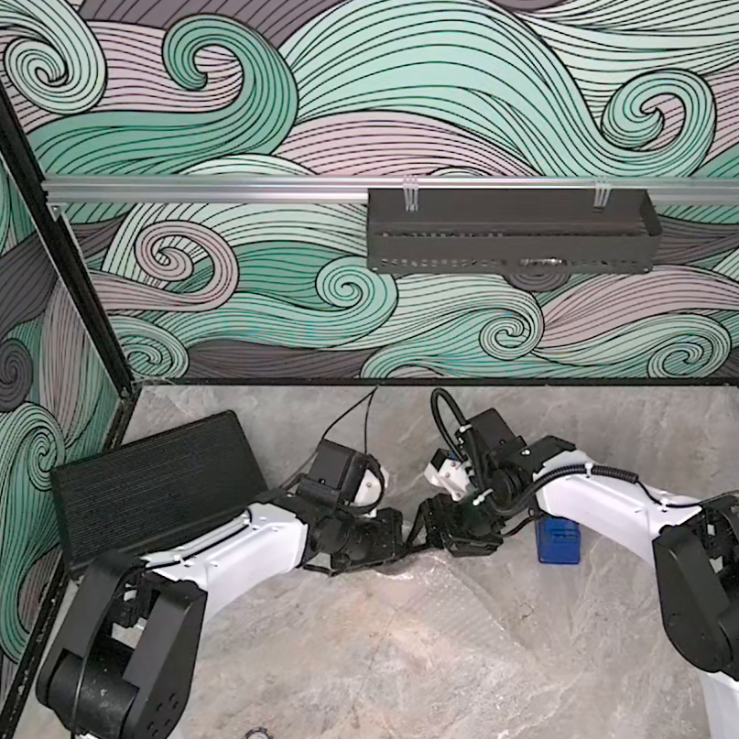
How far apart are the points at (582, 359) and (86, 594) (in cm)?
97.7
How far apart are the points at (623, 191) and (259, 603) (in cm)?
78.5
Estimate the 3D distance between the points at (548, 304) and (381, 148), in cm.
39.7
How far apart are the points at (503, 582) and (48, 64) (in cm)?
92.7
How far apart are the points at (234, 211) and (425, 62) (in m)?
0.36
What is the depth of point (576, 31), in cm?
82.9
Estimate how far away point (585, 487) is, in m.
0.66
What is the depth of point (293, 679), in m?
0.89
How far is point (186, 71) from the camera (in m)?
0.86
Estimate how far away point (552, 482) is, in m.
0.68
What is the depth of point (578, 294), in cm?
114.5
